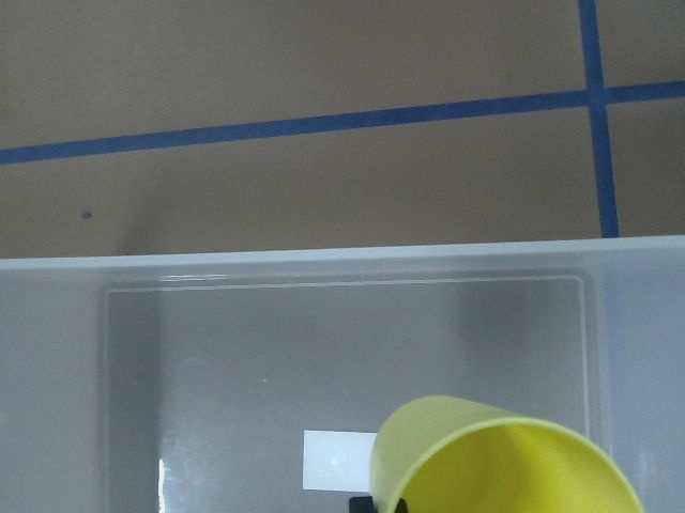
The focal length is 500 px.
Could you estimate how far the spot at pixel 274,486 is from the camera?
A) 47.3 centimetres
B) 19.1 centimetres
C) 30.1 centimetres
D) 74.5 centimetres
C
In this picture, how far from the camera is the spot at pixel 157,374?
A) 165.2 centimetres
B) 30.9 centimetres
C) 54.1 centimetres
D) 94.5 centimetres
B
What's the camera depth reading for the spot at pixel 73,405?
A) 31.3 centimetres
B) 8.0 centimetres
C) 12.6 centimetres
D) 19.8 centimetres
A
